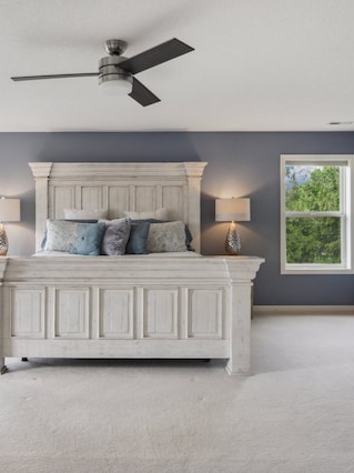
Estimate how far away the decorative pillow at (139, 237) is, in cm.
492.2
